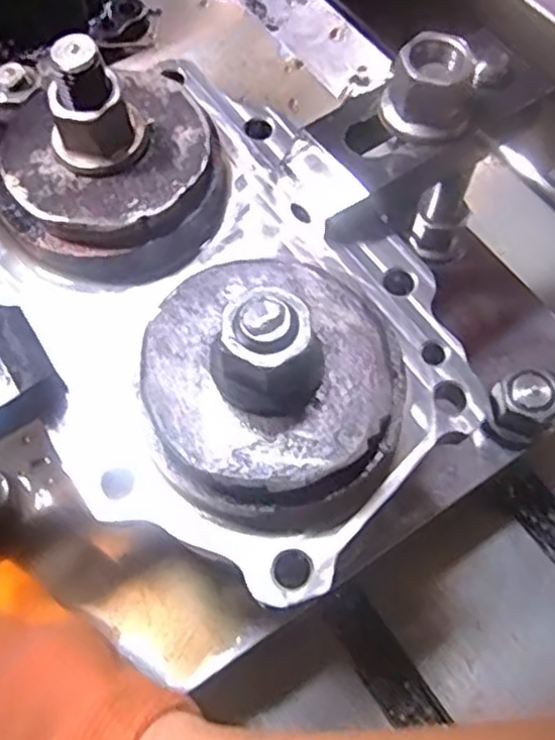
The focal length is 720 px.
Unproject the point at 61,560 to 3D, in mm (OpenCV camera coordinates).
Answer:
(-85, 75, 281)

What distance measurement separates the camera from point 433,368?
0.758 ft

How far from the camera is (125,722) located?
177 millimetres

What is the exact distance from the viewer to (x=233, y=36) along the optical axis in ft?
1.354

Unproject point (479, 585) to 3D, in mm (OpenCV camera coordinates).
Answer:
(89, 95, 324)

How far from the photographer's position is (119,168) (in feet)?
0.771

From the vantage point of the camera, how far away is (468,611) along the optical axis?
1.050 ft

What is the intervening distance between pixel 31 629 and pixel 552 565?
0.228 meters

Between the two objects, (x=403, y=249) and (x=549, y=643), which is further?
(x=549, y=643)

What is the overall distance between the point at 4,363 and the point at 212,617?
12.7 centimetres

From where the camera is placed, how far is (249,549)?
0.678ft

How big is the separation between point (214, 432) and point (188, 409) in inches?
0.41

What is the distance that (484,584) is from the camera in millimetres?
324

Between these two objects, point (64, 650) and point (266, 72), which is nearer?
point (64, 650)

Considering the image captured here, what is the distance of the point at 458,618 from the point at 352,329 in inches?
6.69

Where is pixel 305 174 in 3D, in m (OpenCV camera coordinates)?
(0.009, -0.067, 0.246)

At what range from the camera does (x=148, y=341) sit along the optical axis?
0.694 feet

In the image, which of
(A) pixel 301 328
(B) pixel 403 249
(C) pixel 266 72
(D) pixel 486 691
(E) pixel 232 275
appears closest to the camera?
(A) pixel 301 328

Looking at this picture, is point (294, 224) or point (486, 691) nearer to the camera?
point (294, 224)

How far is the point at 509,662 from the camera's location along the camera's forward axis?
31.1 cm

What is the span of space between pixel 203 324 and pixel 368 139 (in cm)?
9.2

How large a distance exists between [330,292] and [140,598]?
142mm

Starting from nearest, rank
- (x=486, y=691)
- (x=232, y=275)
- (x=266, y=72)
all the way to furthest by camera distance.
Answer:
(x=232, y=275), (x=486, y=691), (x=266, y=72)
